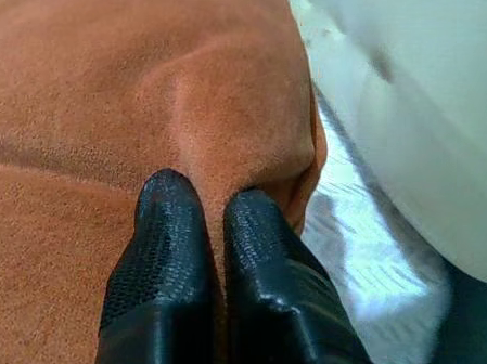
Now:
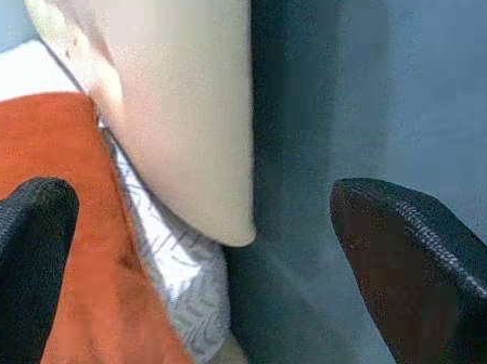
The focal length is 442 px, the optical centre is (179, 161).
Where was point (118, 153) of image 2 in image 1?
[344, 150]
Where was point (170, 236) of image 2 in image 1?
[396, 248]
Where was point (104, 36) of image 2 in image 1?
[386, 40]
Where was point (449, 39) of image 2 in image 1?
out of view
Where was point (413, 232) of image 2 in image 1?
on the gripper
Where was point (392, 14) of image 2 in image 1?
out of view
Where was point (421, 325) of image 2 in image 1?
on the gripper
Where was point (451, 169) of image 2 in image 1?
out of view
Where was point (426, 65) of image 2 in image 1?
out of view
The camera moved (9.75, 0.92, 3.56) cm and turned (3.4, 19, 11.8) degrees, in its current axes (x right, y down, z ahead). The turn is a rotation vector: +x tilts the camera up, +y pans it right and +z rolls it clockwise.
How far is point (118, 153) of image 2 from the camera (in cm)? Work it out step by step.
In image 1: (344, 150)
Lens distortion: small
Without the rotation = (344, 150) rotated by (-3.4, -19, -11.8) degrees = (189, 159)
Parallax in x = 189 - 118 = 71 px
Pixels from centre = 189 - 179 = 10 px
Depth = (focal length × move right - pixels from centre × move ahead) / parallax = (442 × 9.75 - 10 × 3.56) / 71 = (4309.5 - 35.6) / 71 = 4273.9 / 71 = 60.2 cm
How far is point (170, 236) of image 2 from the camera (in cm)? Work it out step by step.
In image 1: (396, 248)
Lens distortion: small
Without the rotation = (396, 248) rotated by (-3.4, -19, -11.8) degrees = (251, 237)
Parallax in x = 251 - 170 = 81 px
Pixels from centre = 251 - 179 = 72 px
Depth = (focal length × move right - pixels from centre × move ahead) / parallax = (442 × 9.75 - 72 × 3.56) / 81 = (4309.5 - 256.32) / 81 = 4053.18 / 81 = 50.0 cm
